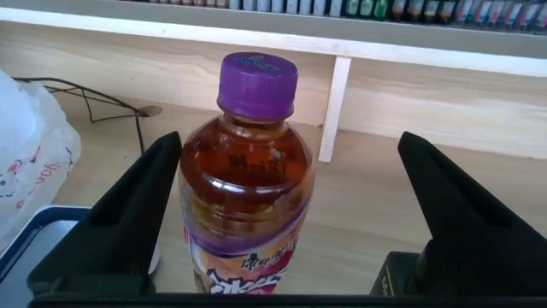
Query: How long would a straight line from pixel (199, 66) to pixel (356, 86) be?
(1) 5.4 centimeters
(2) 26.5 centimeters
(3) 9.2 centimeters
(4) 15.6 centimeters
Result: (2) 26.5 centimeters
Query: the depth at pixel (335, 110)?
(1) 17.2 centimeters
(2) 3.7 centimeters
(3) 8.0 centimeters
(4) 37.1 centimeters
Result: (4) 37.1 centimeters
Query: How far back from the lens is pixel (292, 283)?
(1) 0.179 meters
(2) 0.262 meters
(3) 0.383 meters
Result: (2) 0.262 meters
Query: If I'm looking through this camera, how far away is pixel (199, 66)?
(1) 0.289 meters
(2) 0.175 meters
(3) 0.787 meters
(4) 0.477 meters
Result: (4) 0.477 meters
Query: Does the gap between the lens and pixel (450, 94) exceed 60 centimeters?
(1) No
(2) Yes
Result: (1) No
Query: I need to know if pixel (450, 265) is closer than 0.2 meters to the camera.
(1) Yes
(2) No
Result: (1) Yes
